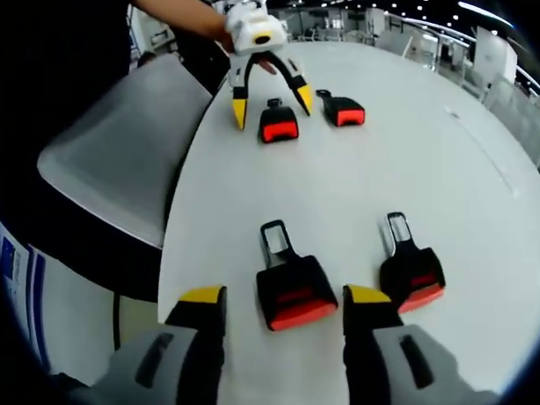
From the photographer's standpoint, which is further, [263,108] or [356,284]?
[263,108]

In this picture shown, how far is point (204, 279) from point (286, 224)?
0.300 feet

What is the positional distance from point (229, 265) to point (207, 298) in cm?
6.6

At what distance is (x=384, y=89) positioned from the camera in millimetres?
332

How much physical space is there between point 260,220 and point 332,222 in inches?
2.63

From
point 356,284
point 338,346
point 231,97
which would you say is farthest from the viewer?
point 231,97

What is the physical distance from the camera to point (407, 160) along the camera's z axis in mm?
190

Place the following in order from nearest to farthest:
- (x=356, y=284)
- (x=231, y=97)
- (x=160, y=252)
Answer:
(x=356, y=284) < (x=160, y=252) < (x=231, y=97)

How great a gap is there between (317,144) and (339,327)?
8.19 inches

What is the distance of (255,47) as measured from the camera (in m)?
0.194

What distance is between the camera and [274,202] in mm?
187

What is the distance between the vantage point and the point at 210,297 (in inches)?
3.56

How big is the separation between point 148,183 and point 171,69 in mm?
314

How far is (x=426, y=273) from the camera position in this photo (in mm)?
91

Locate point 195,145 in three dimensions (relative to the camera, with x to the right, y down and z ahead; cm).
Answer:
(-12.6, -9.6, 28.6)

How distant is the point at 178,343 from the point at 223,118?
35.6 cm

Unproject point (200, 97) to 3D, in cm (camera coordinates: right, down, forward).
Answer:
(-17.7, -26.8, 39.5)

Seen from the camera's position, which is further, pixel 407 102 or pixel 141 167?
pixel 407 102

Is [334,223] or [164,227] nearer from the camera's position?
[334,223]

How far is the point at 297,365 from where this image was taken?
3.83 inches

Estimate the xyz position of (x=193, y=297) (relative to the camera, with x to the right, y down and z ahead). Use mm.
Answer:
(-43, 53, 89)

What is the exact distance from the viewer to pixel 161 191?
23.2cm

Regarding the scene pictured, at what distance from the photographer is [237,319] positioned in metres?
0.126
